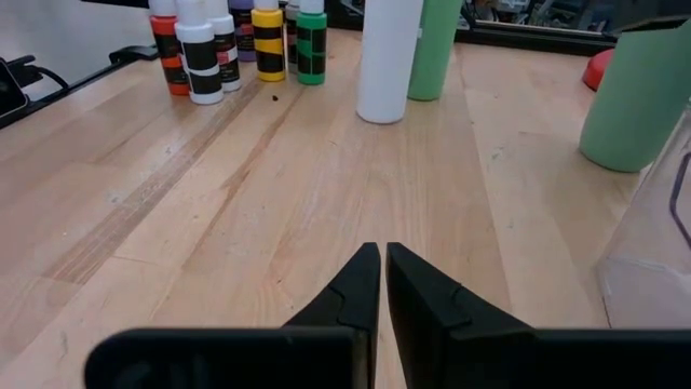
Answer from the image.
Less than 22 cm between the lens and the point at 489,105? No.
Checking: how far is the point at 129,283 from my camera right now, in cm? About 19.3 cm from the camera.
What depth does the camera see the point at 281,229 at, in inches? I'd estimate 9.1 in.
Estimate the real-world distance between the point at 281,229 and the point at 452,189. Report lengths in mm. Somewhere around 138 mm.
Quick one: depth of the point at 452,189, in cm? It's roughly 27.7 cm from the lens.
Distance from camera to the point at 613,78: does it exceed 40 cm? No.
